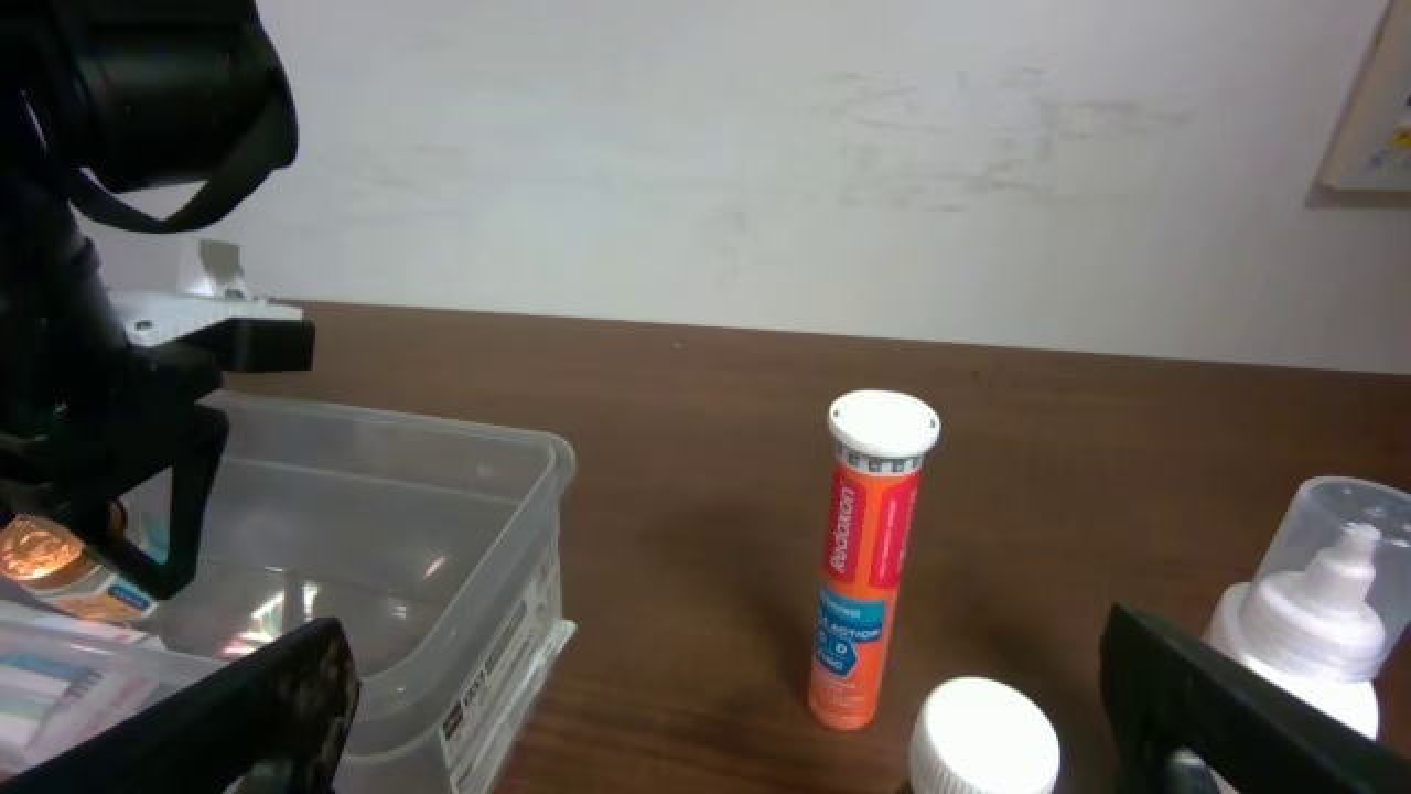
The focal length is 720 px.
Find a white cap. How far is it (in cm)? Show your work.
Position in the image: (982, 737)
Edge pixels: (913, 735), (1054, 735)
Apparent size = 1054 - 913 = 141 px
True size ≈ 3.0 cm
Depth = focal length · true size / apparent size = 720 · 3.0 / 141 = 15.3 cm
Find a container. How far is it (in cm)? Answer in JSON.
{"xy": [885, 426], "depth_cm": 22.0}
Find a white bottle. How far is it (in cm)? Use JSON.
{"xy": [1310, 620], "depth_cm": 18.1}
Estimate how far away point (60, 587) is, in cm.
25.9
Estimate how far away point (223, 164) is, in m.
0.23
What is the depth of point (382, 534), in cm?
32.8
